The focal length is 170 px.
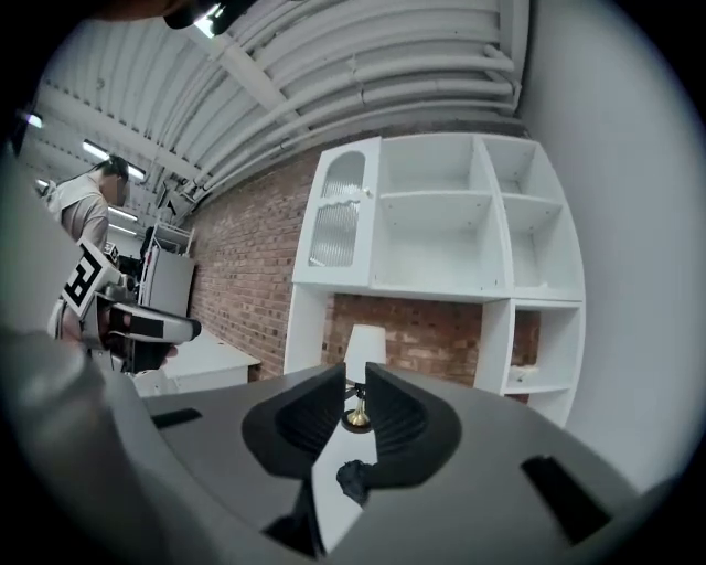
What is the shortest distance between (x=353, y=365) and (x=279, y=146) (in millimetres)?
1820

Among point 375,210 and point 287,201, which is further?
point 287,201

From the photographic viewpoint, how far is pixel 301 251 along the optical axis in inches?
24.18

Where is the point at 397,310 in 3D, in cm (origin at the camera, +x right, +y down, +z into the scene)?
(19.2, 12.6, 76.5)

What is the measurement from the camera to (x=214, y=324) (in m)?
1.331

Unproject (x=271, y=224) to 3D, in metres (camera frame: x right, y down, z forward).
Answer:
(-0.683, -0.478, 1.219)

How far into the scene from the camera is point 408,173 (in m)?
0.748

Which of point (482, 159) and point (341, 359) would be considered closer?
point (482, 159)

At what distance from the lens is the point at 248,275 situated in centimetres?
122.0

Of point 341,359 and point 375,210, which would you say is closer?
point 375,210

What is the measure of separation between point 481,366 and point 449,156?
0.894 m

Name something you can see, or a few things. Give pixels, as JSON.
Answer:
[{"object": "umbrella", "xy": [354, 481]}]

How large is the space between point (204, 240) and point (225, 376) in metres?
2.009

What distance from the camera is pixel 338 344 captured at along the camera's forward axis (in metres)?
0.842

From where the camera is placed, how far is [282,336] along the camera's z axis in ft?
3.229

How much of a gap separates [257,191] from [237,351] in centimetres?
151.7

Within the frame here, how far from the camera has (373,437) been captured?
0.455 meters

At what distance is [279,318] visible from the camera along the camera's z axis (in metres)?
1.018
